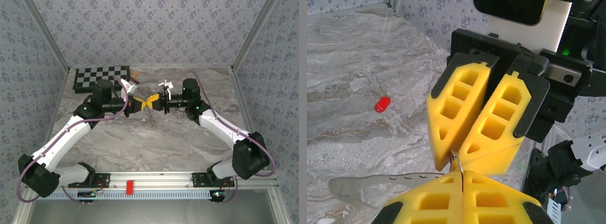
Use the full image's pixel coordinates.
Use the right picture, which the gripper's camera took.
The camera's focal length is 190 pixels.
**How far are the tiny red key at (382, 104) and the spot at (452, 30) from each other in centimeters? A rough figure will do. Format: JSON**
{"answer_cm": 45}

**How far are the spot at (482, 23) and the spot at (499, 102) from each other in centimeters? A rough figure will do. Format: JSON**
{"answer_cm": 66}

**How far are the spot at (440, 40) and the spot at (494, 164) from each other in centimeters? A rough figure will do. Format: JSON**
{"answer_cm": 76}

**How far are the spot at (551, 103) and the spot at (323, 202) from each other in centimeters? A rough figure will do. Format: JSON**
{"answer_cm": 35}

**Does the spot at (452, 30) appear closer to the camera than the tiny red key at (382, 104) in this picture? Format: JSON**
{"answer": false}

